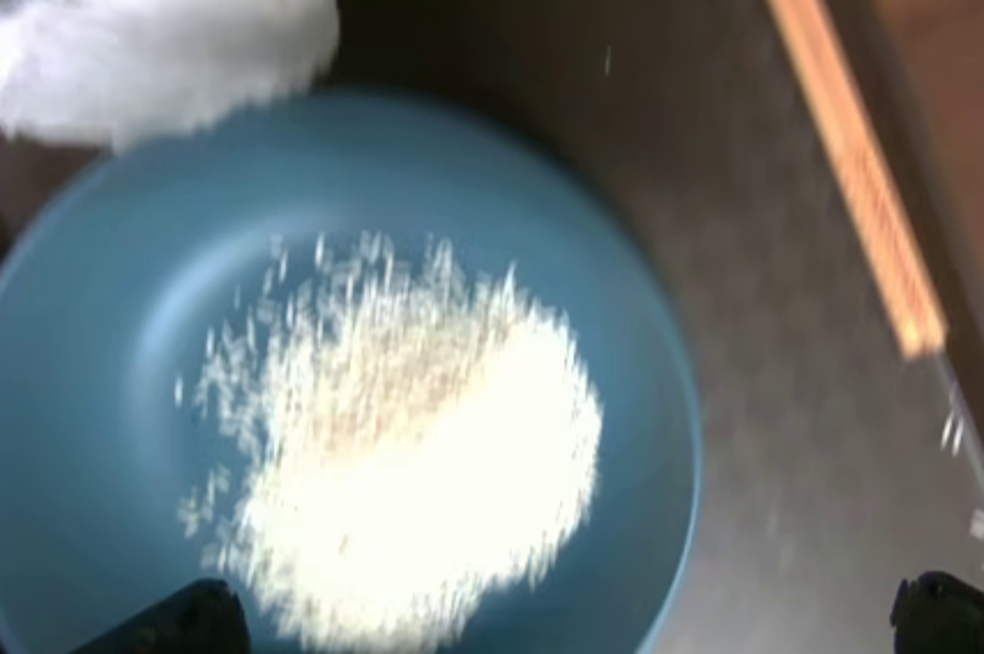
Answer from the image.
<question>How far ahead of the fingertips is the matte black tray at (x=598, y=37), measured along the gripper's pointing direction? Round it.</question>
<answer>Roughly 0.20 m.</answer>
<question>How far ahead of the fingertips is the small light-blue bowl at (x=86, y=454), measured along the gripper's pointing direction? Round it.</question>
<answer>Roughly 0.12 m.</answer>
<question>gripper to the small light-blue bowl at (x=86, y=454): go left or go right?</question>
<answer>Left.</answer>
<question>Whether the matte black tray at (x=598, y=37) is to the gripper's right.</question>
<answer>Yes.</answer>
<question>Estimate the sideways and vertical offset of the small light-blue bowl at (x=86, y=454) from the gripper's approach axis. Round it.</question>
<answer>Left: 0.15 m / down: 0.06 m.</answer>
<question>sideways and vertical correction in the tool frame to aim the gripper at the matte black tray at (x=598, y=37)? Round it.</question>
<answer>Right: 0.01 m / up: 0.06 m.</answer>
